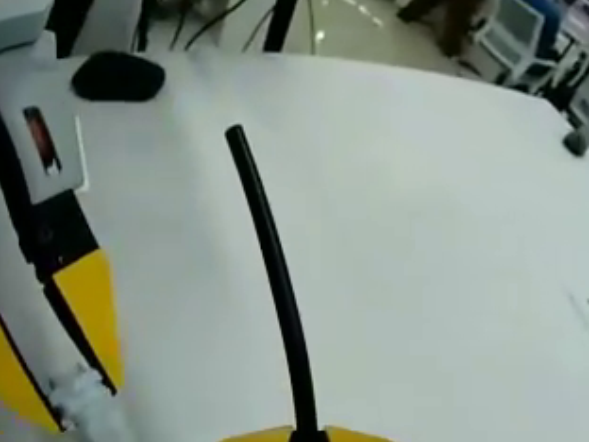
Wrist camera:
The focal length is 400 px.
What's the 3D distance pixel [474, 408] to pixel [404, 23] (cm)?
388.2
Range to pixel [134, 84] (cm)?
37.1
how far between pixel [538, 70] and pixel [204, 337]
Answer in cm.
293.3
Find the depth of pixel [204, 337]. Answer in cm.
24.8
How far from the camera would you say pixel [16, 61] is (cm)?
10.8
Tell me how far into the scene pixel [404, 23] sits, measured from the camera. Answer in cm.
342.8
